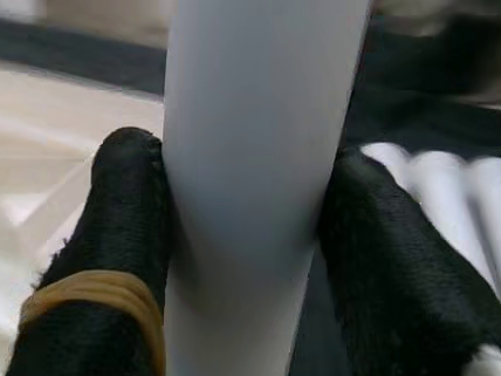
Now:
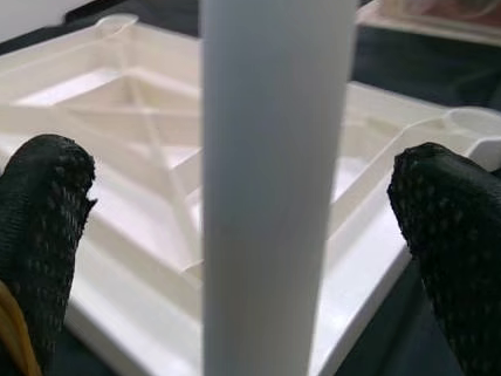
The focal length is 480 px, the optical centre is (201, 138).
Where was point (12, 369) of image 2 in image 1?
on the gripper
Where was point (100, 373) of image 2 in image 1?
out of view
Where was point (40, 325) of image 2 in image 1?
on the gripper
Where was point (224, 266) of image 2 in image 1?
moved
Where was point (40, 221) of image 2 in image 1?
on the gripper
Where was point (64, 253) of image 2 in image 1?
on the gripper
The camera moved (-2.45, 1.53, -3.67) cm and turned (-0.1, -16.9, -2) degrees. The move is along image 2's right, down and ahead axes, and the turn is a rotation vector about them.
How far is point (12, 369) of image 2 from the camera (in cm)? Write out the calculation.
Match in image 1: it moves with the camera, so can't triangulate
Depth by eye ≈ 6.0 cm
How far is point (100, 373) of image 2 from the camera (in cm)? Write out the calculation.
Match in image 1: out of view, so can't triangulate
Depth by eye ≈ 25.7 cm
